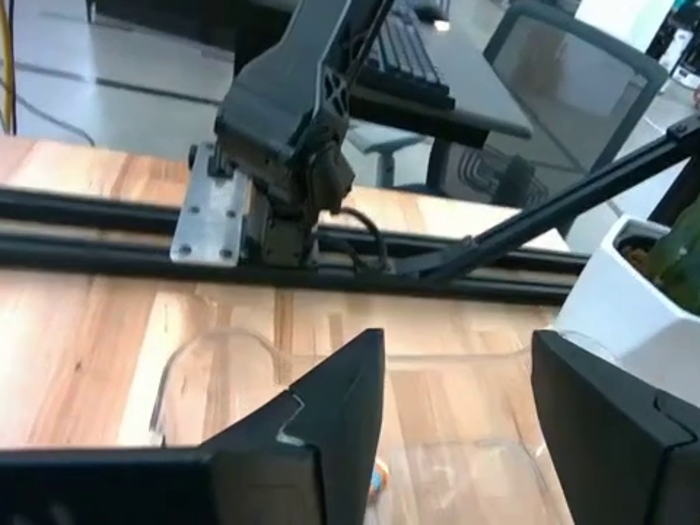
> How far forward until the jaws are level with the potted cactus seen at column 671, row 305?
About 17.4 centimeters.
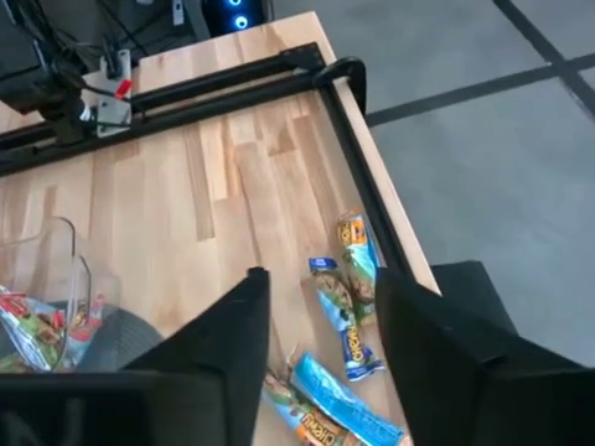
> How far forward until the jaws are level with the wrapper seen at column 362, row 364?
About 21.2 centimeters.
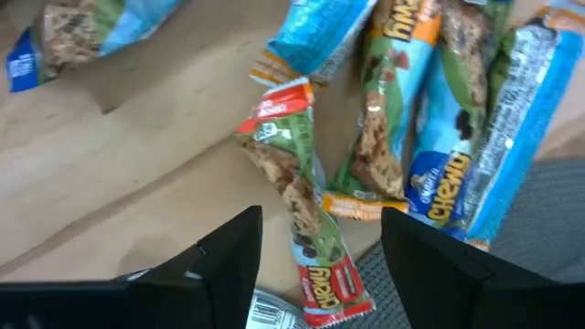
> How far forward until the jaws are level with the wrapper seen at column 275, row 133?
About 2.9 centimeters.
